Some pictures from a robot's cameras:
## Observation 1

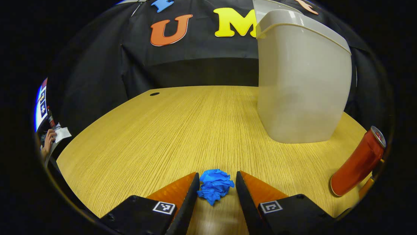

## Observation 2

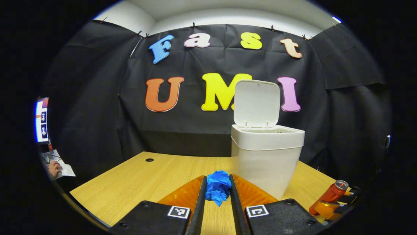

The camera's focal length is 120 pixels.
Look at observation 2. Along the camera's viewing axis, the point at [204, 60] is 78.3 centimetres out.
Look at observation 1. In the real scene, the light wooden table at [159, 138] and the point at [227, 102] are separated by 25.6 centimetres, point to point.
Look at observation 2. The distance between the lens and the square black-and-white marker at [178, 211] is 5.6 centimetres.
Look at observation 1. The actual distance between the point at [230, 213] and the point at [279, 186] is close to 7.6 centimetres.
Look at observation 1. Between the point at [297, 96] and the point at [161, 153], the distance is 24.5 centimetres.
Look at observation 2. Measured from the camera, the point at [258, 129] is 39.3 centimetres away.
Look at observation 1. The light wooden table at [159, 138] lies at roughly 22.5 centimetres from the camera.
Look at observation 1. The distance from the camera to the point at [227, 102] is 39.5 centimetres.
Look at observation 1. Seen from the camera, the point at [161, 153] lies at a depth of 18.5 centimetres.
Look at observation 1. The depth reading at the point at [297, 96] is 14.6 centimetres.
